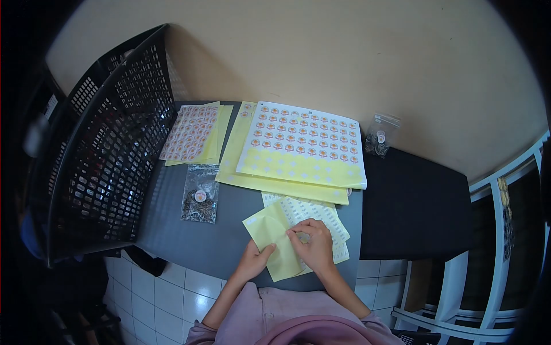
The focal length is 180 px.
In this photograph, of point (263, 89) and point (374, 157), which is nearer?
point (263, 89)

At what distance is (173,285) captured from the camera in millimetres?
1041

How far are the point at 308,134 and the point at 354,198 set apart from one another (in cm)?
21.6

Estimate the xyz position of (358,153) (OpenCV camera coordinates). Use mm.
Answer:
(208, -79, 469)

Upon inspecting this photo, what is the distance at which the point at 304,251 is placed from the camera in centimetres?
30.9

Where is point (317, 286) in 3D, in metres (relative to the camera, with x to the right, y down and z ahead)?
(0.071, 0.233, 0.340)

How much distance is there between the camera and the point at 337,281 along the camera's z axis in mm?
290

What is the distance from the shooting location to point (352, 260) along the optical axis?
0.37m

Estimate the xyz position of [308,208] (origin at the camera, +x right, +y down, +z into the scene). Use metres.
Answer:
(0.055, 0.063, 0.413)

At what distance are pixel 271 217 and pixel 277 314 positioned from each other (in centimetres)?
18.9

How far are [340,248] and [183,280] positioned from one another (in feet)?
4.28

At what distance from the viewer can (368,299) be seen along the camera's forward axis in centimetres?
110.7

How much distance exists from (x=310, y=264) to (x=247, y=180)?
237 millimetres

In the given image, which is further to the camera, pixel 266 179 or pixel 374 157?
pixel 374 157

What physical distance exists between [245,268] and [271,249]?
0.07 m

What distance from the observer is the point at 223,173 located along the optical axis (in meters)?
0.42

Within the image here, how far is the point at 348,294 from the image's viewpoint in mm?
284

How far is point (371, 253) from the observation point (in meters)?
0.58

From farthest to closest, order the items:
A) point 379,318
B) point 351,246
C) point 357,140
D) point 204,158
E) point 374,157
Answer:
point 374,157, point 357,140, point 204,158, point 351,246, point 379,318

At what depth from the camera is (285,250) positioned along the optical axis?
356 mm

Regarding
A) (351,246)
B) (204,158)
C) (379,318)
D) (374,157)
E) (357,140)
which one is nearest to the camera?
(379,318)

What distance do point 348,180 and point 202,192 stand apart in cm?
36.0

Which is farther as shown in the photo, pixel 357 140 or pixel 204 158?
pixel 357 140
